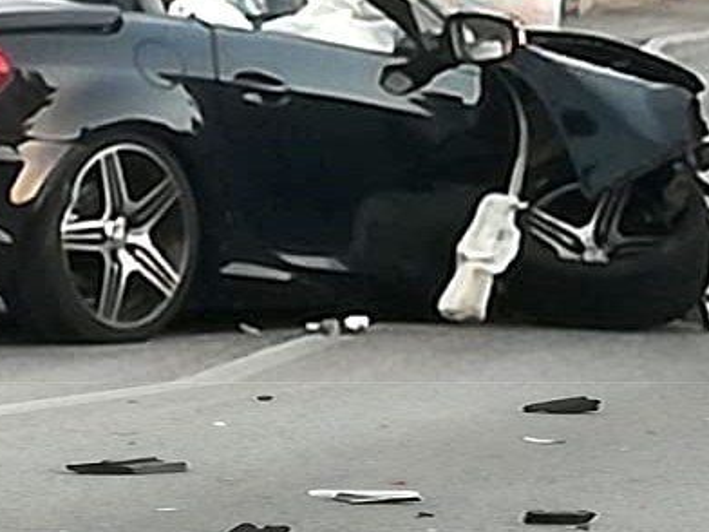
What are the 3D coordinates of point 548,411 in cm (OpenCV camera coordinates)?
(54, 40, 1189)

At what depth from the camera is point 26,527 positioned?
31.1ft

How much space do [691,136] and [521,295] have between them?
0.76 metres

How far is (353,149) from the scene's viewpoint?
13.7 meters

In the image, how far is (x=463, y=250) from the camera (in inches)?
546

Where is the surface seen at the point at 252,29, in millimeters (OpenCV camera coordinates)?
(-324, -750, 13731)

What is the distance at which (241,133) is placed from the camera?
530 inches

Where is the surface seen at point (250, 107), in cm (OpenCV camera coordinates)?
(-32, -49, 1351)

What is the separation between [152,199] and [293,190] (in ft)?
1.92

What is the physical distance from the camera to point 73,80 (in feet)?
42.7

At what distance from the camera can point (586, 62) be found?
46.3 ft

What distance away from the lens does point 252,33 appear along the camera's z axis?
44.9 ft

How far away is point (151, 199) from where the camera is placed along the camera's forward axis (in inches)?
520

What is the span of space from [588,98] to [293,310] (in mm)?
1217

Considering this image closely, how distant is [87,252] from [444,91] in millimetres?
1439

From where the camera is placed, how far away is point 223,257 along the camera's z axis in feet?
44.2

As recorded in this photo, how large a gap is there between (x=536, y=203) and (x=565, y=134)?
27 centimetres

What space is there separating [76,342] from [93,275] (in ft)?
0.72
